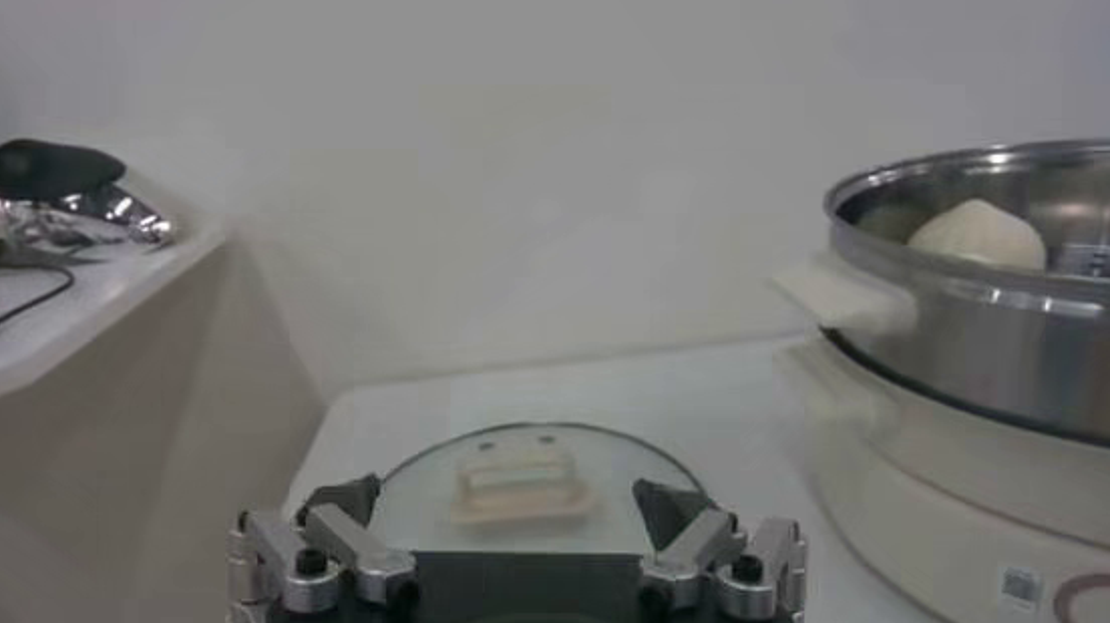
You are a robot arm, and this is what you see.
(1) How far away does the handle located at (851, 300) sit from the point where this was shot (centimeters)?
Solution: 33.6 centimeters
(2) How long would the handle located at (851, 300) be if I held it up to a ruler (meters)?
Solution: 0.071 meters
